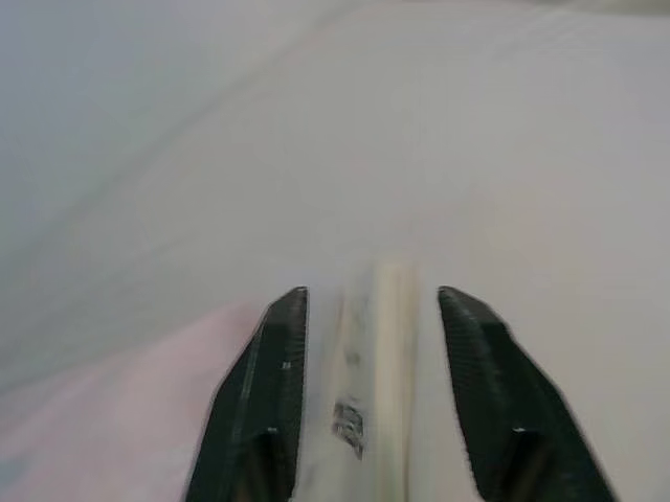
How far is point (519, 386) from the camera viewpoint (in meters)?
0.075

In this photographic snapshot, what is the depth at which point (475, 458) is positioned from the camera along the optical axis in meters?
0.083

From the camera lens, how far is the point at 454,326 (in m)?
0.094

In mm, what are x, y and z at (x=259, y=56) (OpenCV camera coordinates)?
(-156, -388, 868)

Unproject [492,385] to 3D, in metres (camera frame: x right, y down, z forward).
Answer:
(0.028, 0.025, 0.076)

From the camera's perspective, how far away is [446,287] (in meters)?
0.111

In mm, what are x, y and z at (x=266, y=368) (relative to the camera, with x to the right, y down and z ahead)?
(-13, 23, 78)

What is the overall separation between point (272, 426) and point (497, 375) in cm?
4.1

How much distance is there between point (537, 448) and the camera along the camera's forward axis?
0.222 ft

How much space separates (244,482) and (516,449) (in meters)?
0.044

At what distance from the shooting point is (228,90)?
85.5 cm

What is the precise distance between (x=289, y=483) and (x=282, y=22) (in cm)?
95.0

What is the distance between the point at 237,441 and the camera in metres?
0.066

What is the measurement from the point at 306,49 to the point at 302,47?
0.59 inches

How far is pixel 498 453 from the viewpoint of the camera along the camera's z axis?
73 millimetres

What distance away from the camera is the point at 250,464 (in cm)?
6.6
